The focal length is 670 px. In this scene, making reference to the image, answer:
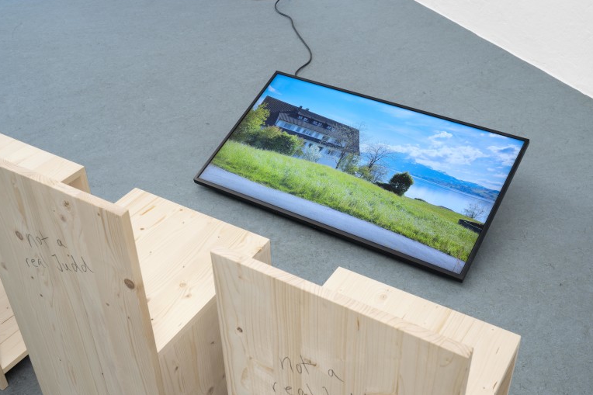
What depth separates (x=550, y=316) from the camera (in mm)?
2239

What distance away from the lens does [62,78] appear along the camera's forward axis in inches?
135

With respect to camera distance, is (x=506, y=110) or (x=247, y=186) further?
(x=506, y=110)

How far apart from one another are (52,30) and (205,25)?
85 centimetres

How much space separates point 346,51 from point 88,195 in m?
2.62

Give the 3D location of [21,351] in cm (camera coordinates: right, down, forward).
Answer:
(-83, 47, 205)

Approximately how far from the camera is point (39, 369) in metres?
1.77

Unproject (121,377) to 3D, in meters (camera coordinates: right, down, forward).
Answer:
(-0.40, 0.41, 1.54)

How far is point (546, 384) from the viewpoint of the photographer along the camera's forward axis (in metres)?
2.04

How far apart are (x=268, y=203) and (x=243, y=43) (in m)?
1.39

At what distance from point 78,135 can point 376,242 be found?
1470 mm

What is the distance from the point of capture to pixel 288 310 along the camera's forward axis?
3.81 feet

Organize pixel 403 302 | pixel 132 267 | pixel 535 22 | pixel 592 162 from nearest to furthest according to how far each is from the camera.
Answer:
pixel 132 267, pixel 403 302, pixel 592 162, pixel 535 22

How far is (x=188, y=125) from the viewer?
311 centimetres

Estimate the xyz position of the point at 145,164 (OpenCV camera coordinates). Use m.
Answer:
(-0.64, -0.14, 2.88)

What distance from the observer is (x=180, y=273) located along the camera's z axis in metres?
1.74

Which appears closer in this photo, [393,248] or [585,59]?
[393,248]

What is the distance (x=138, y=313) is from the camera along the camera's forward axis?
1332mm

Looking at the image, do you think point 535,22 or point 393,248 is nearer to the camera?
point 393,248

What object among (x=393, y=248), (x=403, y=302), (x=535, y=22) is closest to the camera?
(x=403, y=302)

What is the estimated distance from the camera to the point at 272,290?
45.6 inches

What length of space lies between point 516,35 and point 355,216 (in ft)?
5.60

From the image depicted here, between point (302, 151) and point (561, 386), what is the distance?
4.32 ft
